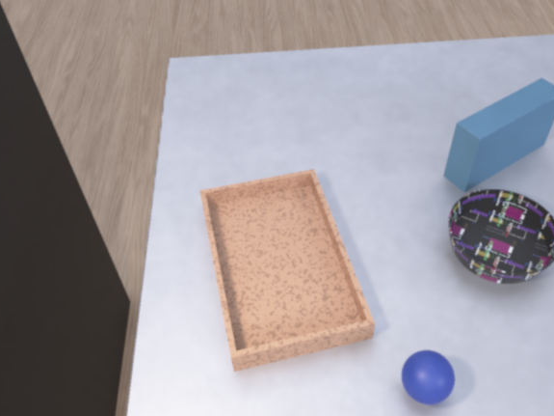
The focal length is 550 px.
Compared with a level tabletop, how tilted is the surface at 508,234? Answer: About 0 degrees.
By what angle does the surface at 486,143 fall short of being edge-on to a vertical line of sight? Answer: About 0 degrees.
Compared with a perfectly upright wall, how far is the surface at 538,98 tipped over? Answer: About 89 degrees.
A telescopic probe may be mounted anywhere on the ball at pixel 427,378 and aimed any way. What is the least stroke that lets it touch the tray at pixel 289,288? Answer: About 45 millimetres.
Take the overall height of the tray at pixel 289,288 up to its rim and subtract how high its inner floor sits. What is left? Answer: About 22 millimetres.
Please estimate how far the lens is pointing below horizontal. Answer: About 47 degrees.
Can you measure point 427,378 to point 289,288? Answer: About 178 millimetres.
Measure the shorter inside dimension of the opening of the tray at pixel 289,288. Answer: About 130 millimetres.
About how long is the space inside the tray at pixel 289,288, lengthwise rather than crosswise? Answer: About 214 millimetres.
